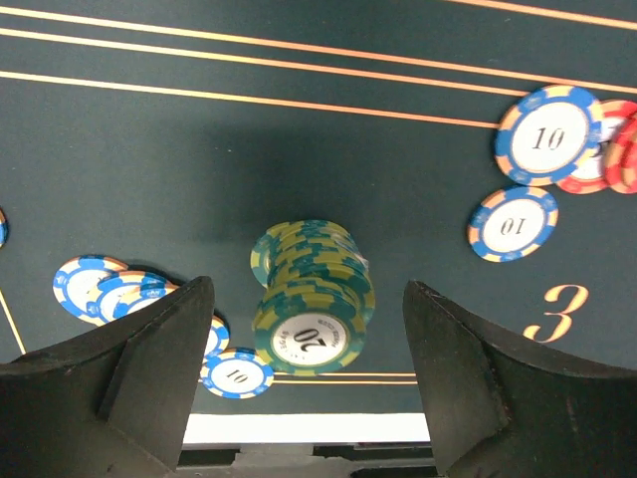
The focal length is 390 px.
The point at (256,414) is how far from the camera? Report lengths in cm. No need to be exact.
24
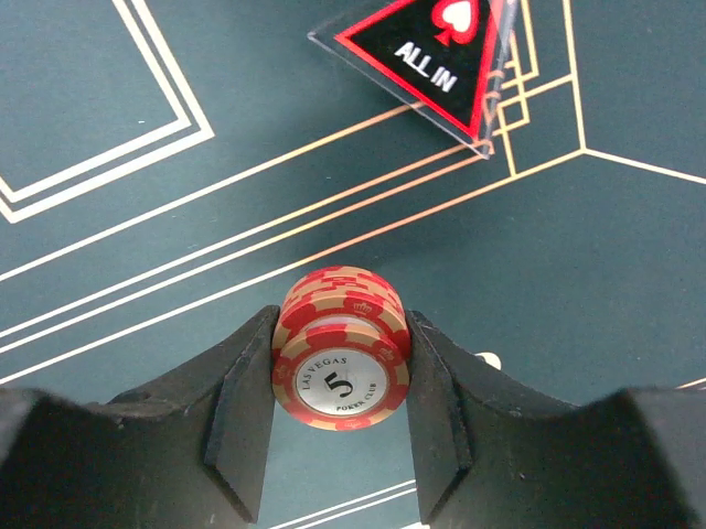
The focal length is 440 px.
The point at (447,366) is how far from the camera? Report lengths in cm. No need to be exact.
9
